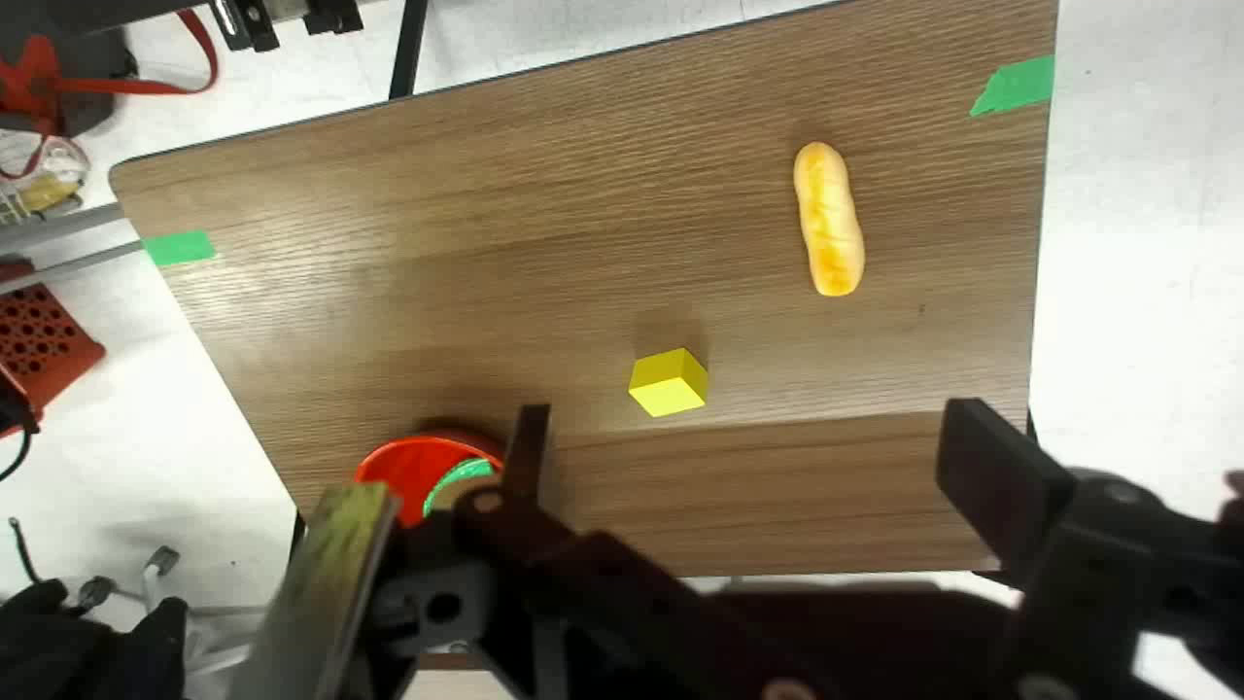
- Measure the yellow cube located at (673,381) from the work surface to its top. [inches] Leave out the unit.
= 1.6
